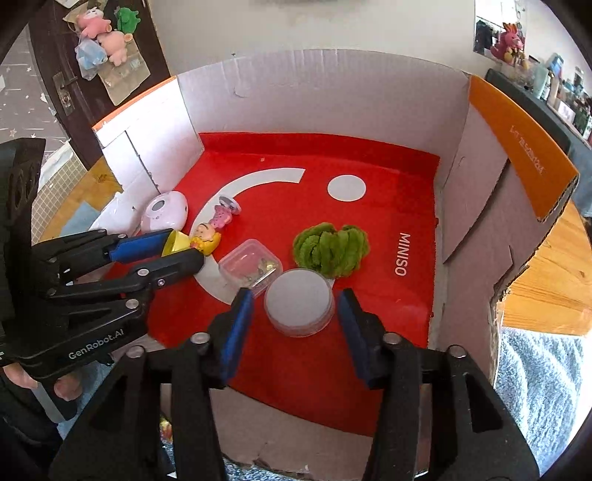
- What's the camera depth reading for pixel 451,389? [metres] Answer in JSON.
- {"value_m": 0.046}
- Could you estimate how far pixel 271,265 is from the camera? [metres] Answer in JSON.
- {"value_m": 0.137}
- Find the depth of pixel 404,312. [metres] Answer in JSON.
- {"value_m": 0.116}
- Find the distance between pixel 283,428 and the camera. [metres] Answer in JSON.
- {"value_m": 0.085}
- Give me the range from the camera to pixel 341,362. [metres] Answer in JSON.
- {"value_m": 0.105}
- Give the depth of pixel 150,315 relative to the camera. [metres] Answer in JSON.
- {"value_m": 0.134}
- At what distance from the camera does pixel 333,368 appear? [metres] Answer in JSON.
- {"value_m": 0.104}
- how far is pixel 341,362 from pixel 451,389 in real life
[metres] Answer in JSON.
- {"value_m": 0.067}
